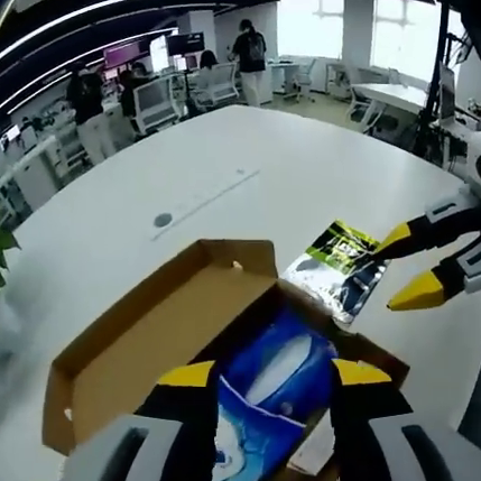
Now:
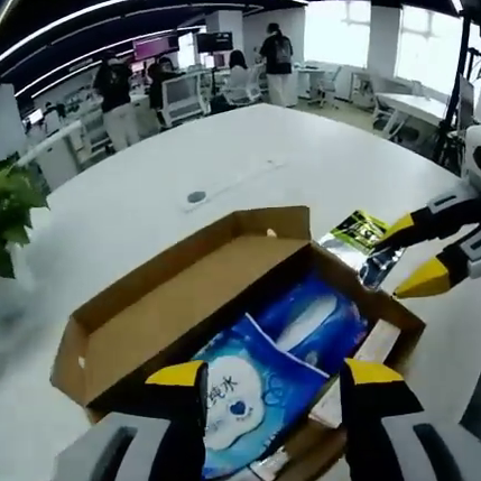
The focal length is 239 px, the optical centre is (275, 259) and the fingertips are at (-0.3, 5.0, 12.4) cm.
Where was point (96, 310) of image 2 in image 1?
[75, 356]
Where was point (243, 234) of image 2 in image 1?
[212, 263]
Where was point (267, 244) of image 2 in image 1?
[234, 279]
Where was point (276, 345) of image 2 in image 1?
[247, 401]
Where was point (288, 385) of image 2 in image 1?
[264, 435]
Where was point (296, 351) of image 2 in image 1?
[269, 402]
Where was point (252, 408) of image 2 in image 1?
[232, 457]
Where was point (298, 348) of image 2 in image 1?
[271, 399]
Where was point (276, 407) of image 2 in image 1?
[255, 455]
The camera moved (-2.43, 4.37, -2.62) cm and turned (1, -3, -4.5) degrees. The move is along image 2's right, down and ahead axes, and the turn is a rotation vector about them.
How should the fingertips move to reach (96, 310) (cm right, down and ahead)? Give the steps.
In image 1: (75, 356)
Lens distortion: too large to triangulate
Depth by eye ≈ 24.9 cm
Right of the camera ≈ -24.1 cm
Down from the camera ≈ 6.8 cm
Offset = (right, down, depth) - fingertips = (-24.1, 6.8, 24.9) - (-0.3, 5.0, 12.4) = (-23.8, 1.8, 12.5) cm
Between the fingers? no
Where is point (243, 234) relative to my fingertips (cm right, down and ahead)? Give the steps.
In image 1: (212, 263)
Lens distortion: small
Without the rotation = (212, 263) rotated by (-1, 3, 4.5) degrees = (225, 263)
Shift in y = 263 - 234 = 29 px
Pixels from centre = 263 - 259 = 4 px
Depth = (focal length * move down - pixels from centre * move ahead) / shift = (239 * 4.37 - 4 * (-2.62)) / 29 = (1044.43 - (-10.48)) / 29 = 1054.91 / 29 = 36.4 cm
Right of the camera = (x - centre x) * depth / focal length = (243 - 275) * 36.4 / 239 = -4.9 cm
Down from the camera = (y - centre y) * depth / focal length = (234 - 259) * 36.4 / 239 = -3.8 cm
Offset = (right, down, depth) - fingertips = (-4.9, -3.8, 36.4) - (-0.3, 5.0, 12.4) = (-4.6, -8.8, 24.0) cm
Between the fingers? no
